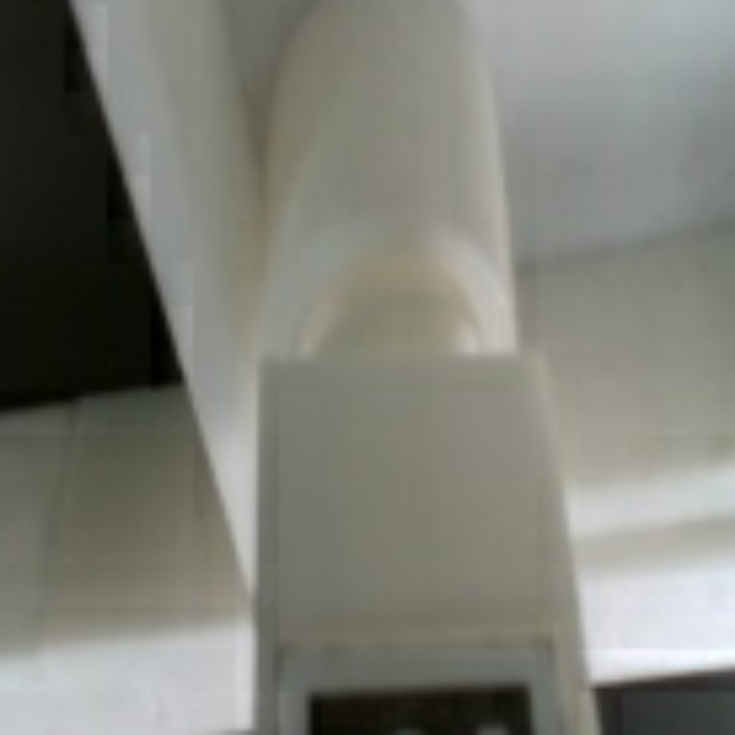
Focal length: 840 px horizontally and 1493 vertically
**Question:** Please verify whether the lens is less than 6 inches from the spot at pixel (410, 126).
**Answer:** yes

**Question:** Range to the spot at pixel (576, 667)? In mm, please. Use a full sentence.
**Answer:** In camera coordinates, the spot at pixel (576, 667) has a depth of 80 millimetres.

